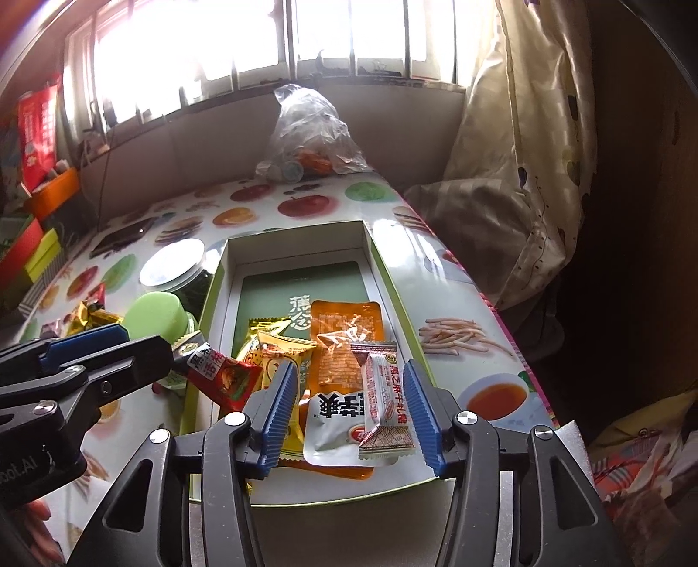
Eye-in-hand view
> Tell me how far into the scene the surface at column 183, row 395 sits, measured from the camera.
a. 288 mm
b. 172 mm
b
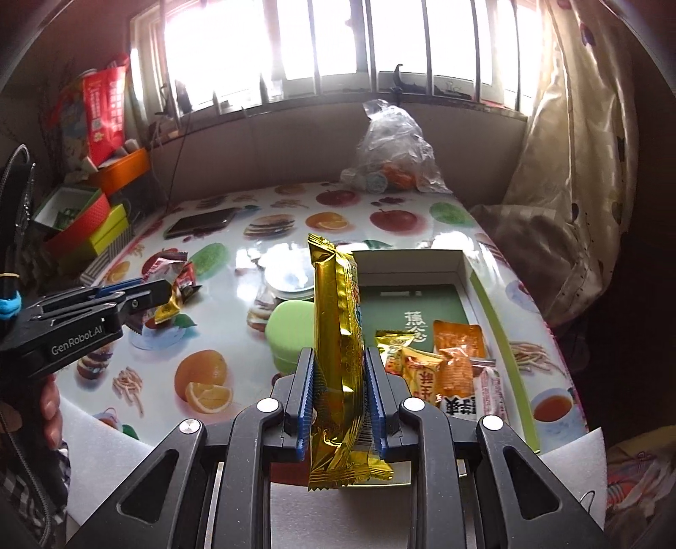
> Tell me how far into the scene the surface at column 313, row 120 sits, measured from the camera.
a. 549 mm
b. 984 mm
a
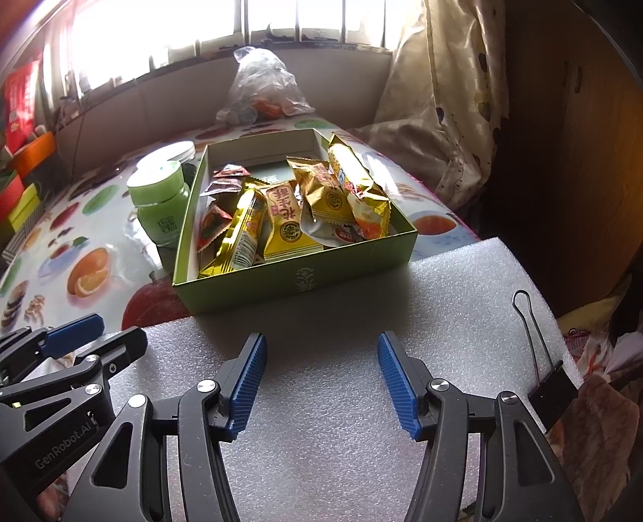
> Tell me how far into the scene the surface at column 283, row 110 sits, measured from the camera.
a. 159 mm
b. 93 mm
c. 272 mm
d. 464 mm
d
